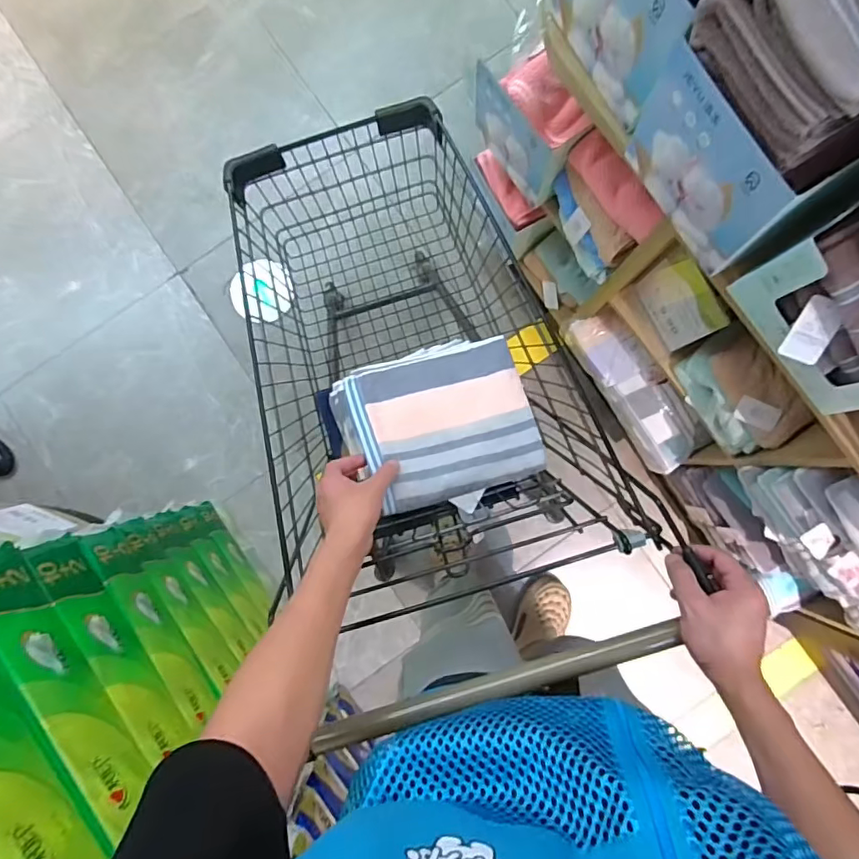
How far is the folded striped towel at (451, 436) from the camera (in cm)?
69.4
